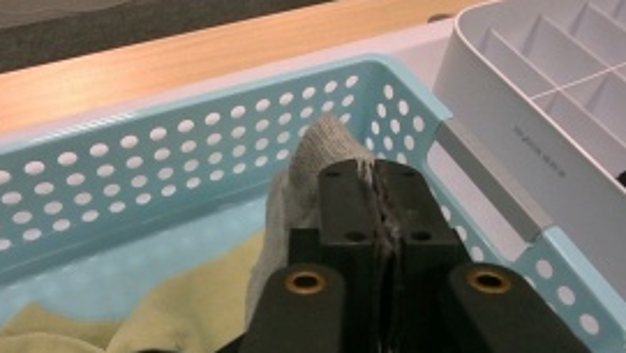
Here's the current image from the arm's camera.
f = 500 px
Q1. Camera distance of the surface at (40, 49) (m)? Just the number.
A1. 1.381

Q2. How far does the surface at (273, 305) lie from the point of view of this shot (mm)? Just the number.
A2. 66

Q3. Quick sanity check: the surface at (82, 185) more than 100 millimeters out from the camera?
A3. yes

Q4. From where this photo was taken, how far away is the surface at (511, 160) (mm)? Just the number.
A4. 327

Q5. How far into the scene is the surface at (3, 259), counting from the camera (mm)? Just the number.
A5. 273

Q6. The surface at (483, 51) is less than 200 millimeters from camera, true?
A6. no

